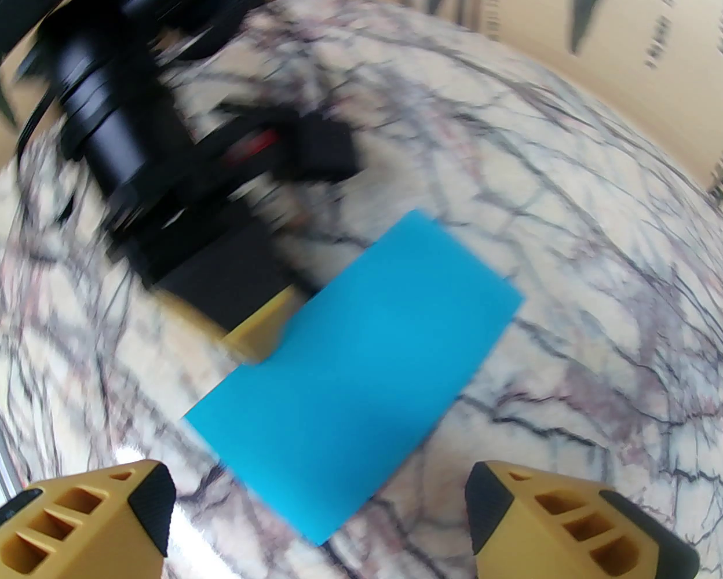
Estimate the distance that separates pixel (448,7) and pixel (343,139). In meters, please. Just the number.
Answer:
0.445
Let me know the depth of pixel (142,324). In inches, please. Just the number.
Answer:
9.2
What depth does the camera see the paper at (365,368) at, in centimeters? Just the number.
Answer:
21.9
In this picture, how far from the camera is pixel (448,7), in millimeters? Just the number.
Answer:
453
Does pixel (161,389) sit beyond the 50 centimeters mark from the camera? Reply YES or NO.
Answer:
NO.
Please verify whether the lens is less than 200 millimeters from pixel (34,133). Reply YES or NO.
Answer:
NO.
